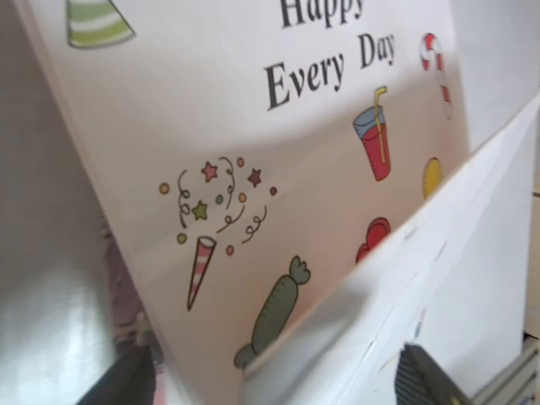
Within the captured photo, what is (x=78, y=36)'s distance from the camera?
0.108 meters

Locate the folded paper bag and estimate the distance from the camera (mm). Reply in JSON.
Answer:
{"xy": [265, 66], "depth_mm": 137}

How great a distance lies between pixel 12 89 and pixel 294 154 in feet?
0.331

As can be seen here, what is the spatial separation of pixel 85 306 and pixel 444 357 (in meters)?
0.295

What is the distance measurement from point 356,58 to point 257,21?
59 millimetres

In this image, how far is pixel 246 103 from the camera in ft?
0.442

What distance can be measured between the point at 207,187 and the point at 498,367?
1.367 ft

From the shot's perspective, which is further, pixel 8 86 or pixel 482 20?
pixel 482 20

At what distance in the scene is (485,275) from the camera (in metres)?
0.354

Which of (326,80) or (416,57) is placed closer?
(326,80)

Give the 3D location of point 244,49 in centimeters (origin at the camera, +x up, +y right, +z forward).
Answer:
(5.5, -1.0, 13.1)

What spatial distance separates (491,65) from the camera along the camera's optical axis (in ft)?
1.024

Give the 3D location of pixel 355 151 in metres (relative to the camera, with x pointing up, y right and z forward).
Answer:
(0.024, 0.043, 0.176)

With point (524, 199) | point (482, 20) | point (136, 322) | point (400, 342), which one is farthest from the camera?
point (524, 199)

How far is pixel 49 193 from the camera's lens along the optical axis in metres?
0.116

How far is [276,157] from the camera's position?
14.9cm

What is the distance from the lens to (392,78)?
0.189 m

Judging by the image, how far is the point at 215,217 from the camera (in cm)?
14.3
